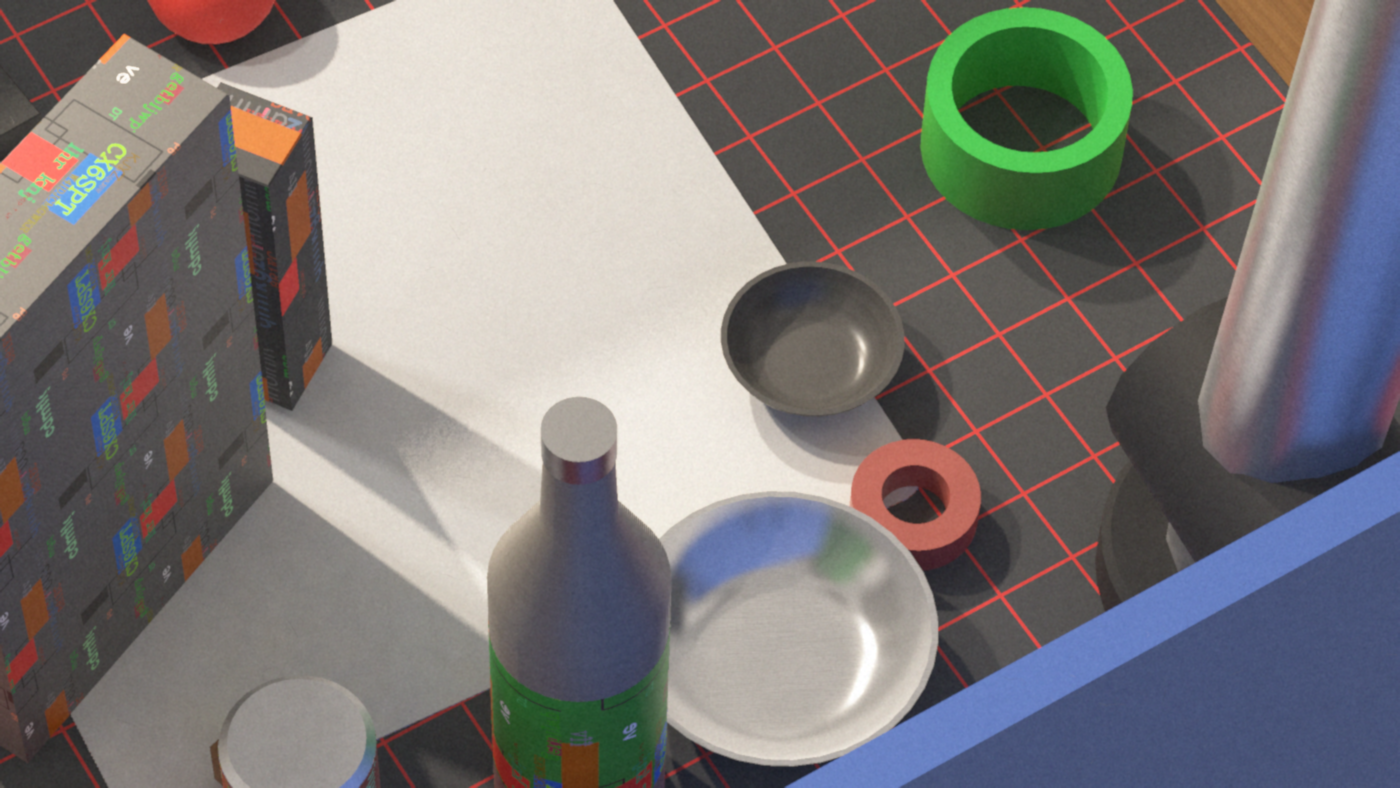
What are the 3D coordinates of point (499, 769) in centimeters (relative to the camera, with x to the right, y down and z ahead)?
(-8.7, 16.4, 187.8)

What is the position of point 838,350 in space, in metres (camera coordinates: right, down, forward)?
(0.066, -0.021, 2.051)

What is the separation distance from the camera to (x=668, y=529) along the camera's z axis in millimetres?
1961

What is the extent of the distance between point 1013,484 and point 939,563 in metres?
0.059

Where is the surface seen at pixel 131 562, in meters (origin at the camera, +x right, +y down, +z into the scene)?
(-0.252, 0.075, 1.912)

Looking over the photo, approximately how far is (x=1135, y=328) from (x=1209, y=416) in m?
0.214

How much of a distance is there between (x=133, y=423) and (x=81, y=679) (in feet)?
0.497

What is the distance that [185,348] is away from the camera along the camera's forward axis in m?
1.846

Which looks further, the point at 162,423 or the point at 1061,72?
the point at 1061,72

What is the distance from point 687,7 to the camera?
2.167m

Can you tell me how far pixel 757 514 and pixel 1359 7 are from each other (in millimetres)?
472

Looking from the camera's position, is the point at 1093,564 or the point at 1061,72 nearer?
the point at 1093,564

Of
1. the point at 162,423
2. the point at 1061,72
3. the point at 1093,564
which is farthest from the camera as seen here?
the point at 1061,72

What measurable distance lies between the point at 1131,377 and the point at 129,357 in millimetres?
441

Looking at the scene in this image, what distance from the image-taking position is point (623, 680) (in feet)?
5.825

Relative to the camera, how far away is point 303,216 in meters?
1.937

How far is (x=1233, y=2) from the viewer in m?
3.373

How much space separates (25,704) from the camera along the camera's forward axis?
1890 mm

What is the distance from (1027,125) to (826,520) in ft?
0.881

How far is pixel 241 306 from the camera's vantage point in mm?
1875

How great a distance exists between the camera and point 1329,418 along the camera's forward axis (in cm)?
180.7

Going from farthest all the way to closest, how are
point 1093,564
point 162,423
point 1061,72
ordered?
point 1061,72 → point 1093,564 → point 162,423
